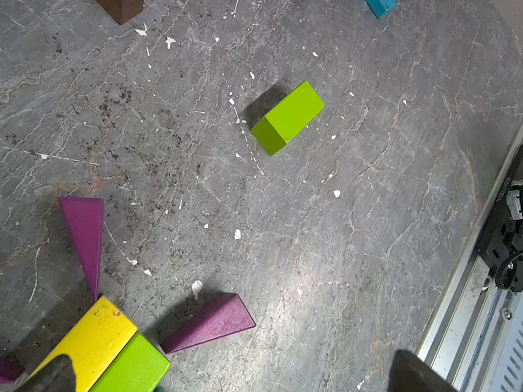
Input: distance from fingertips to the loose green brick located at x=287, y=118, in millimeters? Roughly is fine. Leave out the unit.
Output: 212
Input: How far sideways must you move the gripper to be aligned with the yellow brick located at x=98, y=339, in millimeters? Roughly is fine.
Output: left by 78
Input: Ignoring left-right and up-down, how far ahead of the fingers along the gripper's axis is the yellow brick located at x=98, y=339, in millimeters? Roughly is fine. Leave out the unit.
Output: 67
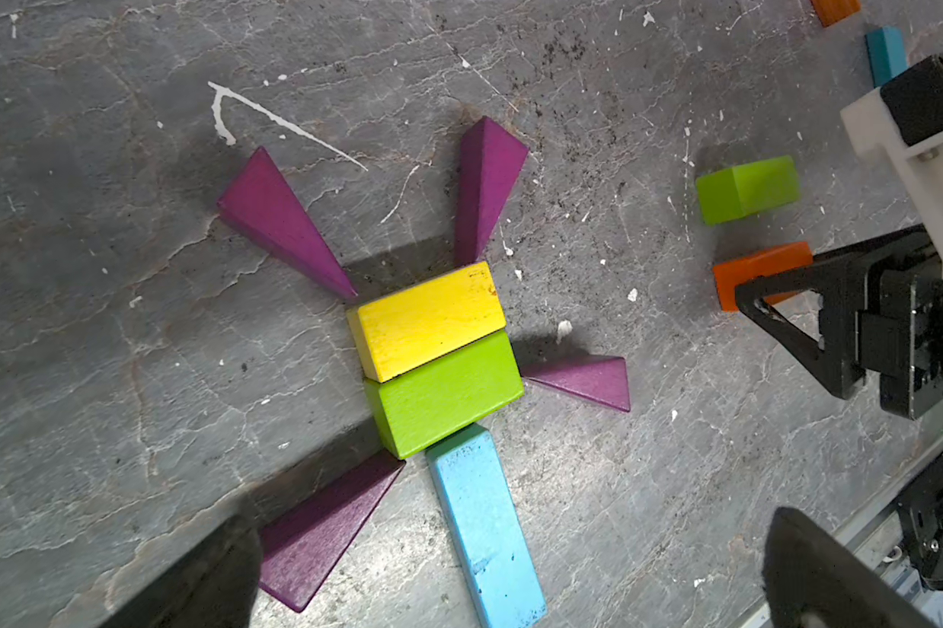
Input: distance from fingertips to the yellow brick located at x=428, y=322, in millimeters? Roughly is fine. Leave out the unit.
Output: 123
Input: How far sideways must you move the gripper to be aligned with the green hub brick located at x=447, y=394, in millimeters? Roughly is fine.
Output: left by 27
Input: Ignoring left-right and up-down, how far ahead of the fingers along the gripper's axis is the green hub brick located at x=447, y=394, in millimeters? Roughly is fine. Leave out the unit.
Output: 102
